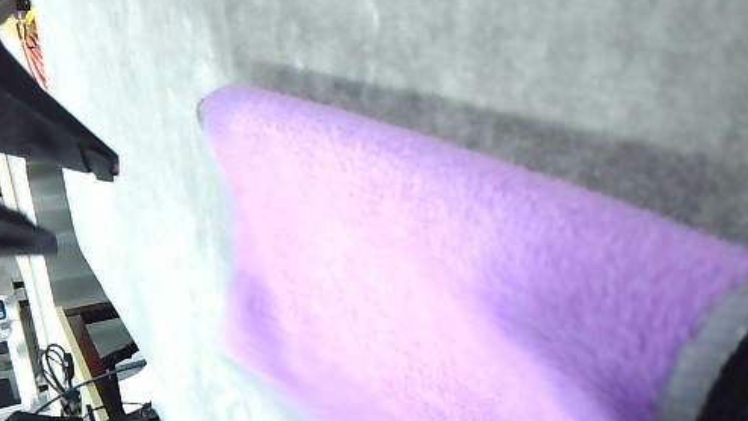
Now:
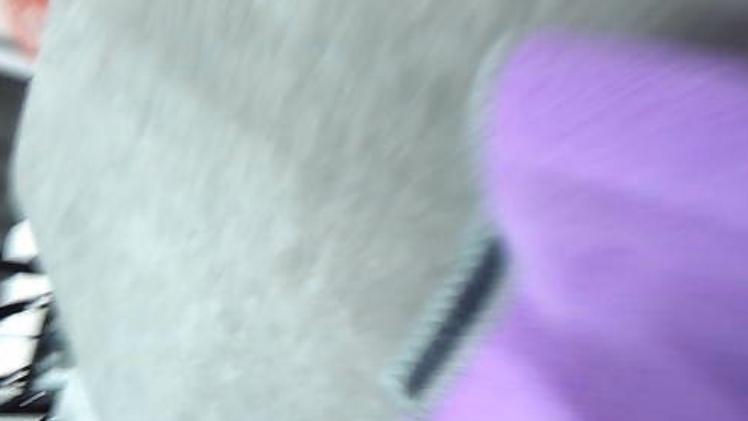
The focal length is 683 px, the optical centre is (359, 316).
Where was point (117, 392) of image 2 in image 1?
[168, 371]
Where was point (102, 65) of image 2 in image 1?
hidden
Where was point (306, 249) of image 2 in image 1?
[204, 228]
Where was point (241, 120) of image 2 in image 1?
[153, 151]
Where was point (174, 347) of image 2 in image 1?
[179, 324]
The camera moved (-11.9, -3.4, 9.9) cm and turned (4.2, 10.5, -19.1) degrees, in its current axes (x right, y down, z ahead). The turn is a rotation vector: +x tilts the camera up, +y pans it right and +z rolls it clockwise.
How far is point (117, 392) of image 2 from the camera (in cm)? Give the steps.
Match in image 1: (168, 371)
Lens distortion: small
With the camera's turn undone = (168, 371) rotated by (-4.2, -10.5, 19.1) degrees = (8, 334)
Disparity in x = 8 - 117 = -109 px
Pixels from centre = 8 - 359 = -351 px
Depth = (focal length * move right - pixels from centre * move ahead) / disparity = (683 * (-11.9) - (-351) * 9.9) / (-109) = (-8127.7 - (-3474.9)) / (-109) = -4652.8 / (-109) = 42.7 cm
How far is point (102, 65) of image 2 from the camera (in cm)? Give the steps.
Match in image 1: hidden, so can't triangulate
Depth ≈ 52.4 cm
